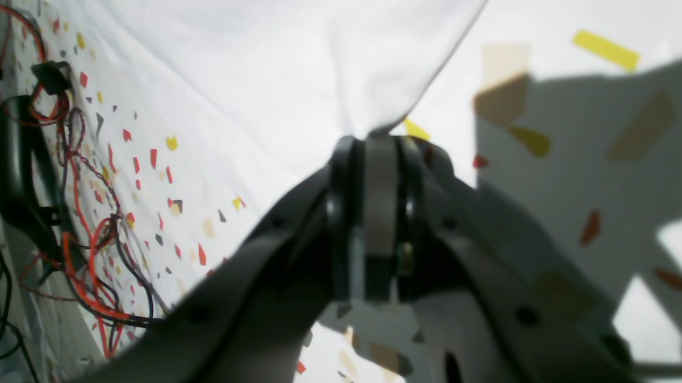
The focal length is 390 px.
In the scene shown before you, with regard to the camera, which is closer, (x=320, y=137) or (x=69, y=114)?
(x=320, y=137)

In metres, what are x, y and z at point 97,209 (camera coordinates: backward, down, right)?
(-0.340, 0.015, -0.201)

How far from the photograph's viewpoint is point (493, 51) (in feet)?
0.292

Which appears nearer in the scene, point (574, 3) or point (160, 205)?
point (574, 3)

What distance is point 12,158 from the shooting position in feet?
1.293

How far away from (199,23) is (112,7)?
9.9 centimetres

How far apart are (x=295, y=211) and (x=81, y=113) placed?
0.298 meters

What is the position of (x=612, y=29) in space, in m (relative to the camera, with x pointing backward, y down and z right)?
(-0.071, -0.032, 0.053)

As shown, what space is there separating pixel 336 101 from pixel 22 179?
400mm

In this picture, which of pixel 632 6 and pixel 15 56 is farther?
pixel 15 56

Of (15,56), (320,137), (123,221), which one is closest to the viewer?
(320,137)

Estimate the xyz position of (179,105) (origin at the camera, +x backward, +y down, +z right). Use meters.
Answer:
(-0.198, -0.042, -0.079)

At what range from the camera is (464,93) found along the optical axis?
96 mm

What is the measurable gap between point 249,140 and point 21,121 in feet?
1.191

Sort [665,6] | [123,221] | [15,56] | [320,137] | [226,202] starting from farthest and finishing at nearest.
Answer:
[15,56] → [123,221] → [226,202] → [320,137] → [665,6]

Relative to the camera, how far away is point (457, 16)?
92 millimetres

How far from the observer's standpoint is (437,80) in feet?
0.331

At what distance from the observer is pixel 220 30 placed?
16.1 cm

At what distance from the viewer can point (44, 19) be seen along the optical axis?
1.073 feet

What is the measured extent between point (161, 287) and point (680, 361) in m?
0.274

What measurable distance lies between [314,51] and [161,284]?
20.8 centimetres

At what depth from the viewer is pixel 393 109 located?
112mm

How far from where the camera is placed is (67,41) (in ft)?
0.985
